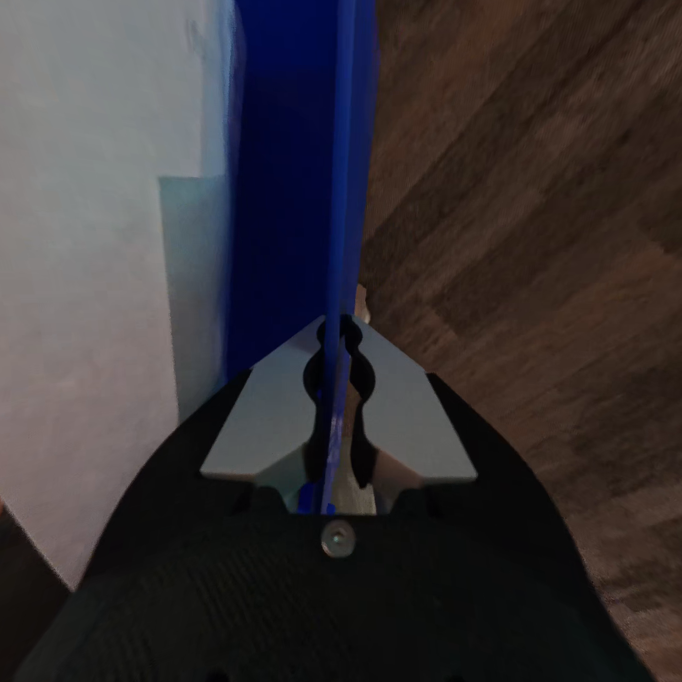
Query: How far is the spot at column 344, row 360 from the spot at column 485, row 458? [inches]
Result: Around 3.5 inches, point to point.
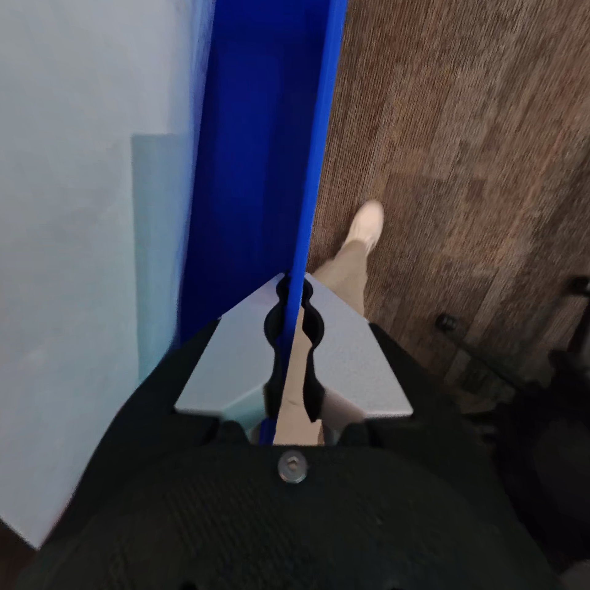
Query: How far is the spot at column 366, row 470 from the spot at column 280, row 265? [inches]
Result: Around 5.9 inches, point to point.
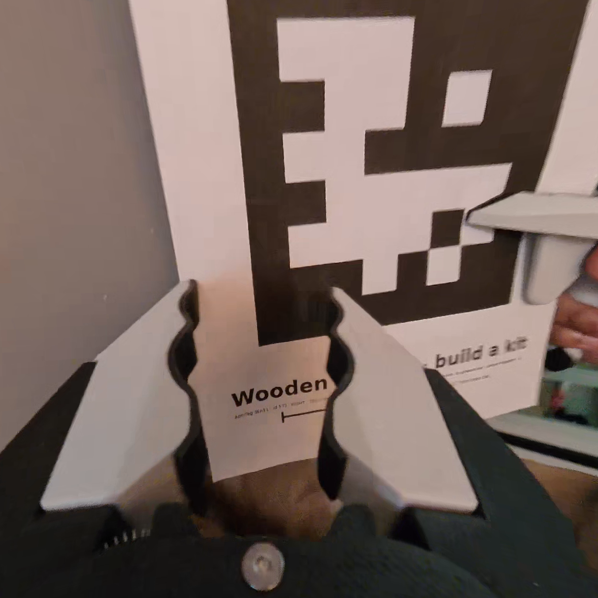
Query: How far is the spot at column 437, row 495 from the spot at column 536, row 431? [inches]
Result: Around 99.0 inches, point to point.
